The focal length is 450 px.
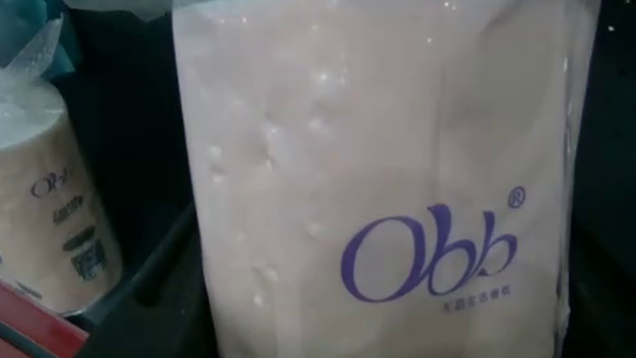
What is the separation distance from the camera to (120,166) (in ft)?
1.677

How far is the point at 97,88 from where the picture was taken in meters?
0.597

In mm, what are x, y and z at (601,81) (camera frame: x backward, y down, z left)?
(-365, -81, -235)

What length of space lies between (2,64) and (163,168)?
232 mm

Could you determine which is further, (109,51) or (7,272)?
(109,51)

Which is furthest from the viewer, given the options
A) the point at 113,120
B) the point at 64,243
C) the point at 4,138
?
the point at 113,120

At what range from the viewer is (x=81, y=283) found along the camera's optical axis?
357 millimetres

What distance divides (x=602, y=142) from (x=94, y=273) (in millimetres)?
450

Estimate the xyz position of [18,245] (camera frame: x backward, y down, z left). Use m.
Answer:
(-0.307, 0.044, 0.200)

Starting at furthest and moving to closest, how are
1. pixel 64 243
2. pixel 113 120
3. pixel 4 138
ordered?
pixel 113 120 → pixel 64 243 → pixel 4 138

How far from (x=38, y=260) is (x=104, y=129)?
0.265 m

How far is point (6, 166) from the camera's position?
0.839 feet

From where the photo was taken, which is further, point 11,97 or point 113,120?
point 113,120

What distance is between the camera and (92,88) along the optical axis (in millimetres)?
597

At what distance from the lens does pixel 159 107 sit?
0.574m

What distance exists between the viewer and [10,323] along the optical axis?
1.319ft

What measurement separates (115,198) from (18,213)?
0.200 m

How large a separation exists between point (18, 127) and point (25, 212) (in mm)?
58

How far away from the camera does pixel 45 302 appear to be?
0.363m

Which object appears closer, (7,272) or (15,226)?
(15,226)

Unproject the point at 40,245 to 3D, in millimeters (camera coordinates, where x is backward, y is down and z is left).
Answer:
(-308, 45, 186)

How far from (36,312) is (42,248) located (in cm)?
10.9

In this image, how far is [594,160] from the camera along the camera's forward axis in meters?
0.408
